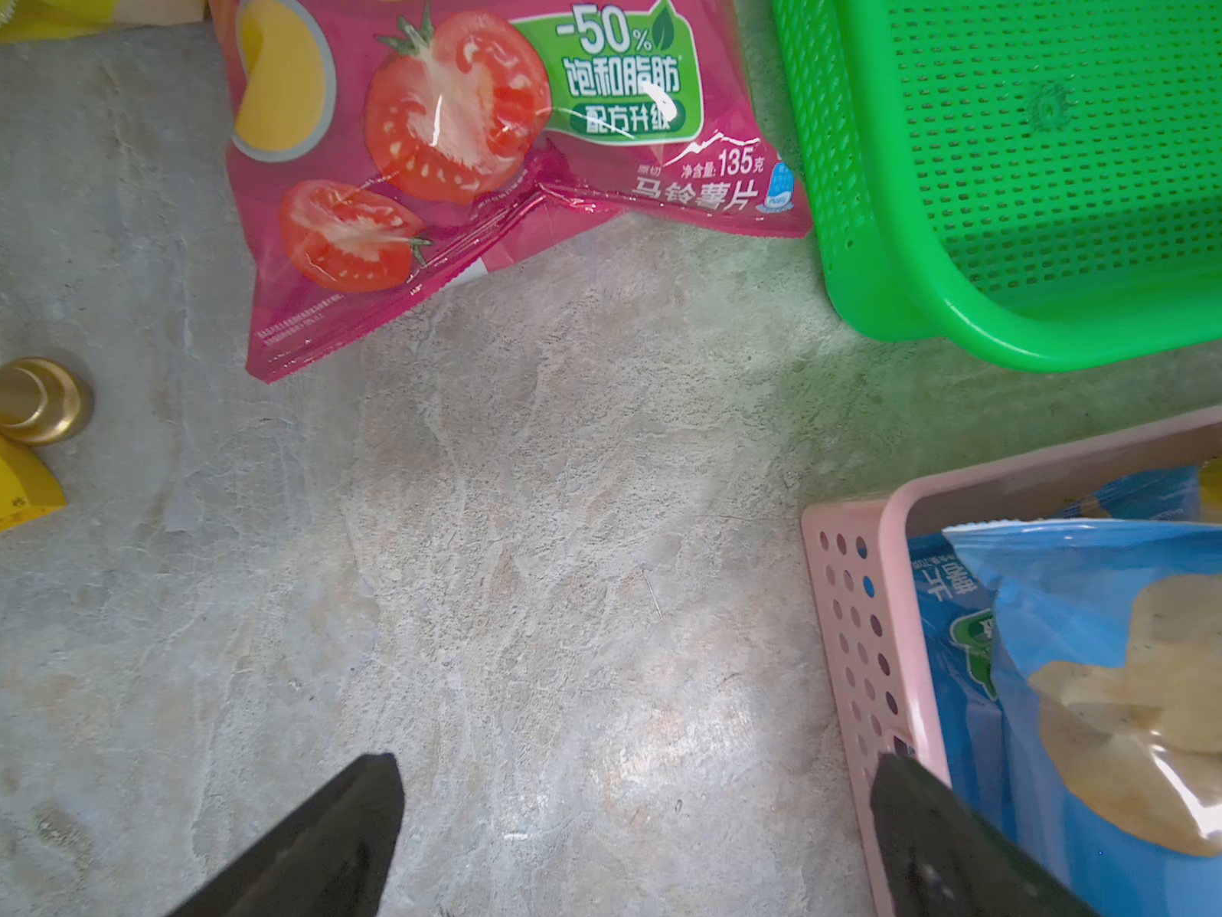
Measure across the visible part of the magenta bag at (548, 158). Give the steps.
Real span ≈ 16.3 cm
Endpoints: (234, 191), (761, 136)
Span in pixels = √((761 − 234)² + (191 − 136)²) = 530 px
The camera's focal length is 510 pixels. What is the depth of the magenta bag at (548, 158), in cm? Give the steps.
Depth = focal length × real span ÷ span in pixels = 510 × 16.3 ÷ 530 = 15.7 cm
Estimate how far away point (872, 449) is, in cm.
26.2
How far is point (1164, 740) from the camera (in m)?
0.14
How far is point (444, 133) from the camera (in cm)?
14.6
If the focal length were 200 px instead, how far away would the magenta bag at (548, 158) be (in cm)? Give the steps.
Depth = focal length × real span ÷ span in pixels = 200 × 16.3 ÷ 530 = 6.2 cm
